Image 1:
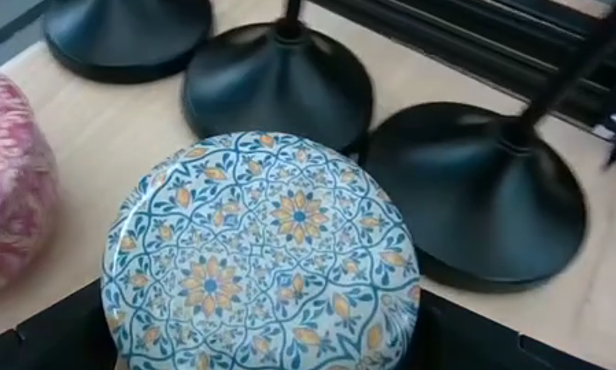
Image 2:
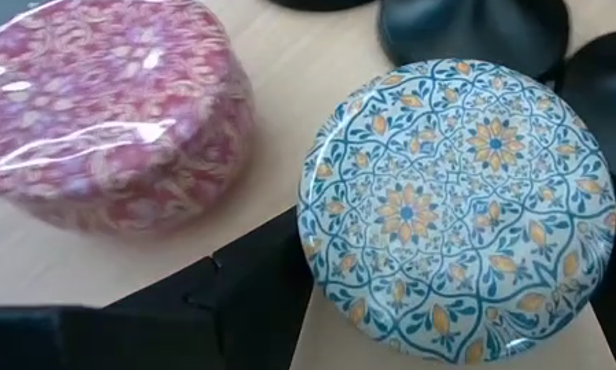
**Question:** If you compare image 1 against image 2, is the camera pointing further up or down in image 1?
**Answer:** up

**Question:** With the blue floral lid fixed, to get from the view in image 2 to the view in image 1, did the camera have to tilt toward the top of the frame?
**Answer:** yes

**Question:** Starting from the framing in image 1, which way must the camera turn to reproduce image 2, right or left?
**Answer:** left

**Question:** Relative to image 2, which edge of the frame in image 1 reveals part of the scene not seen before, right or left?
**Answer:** right

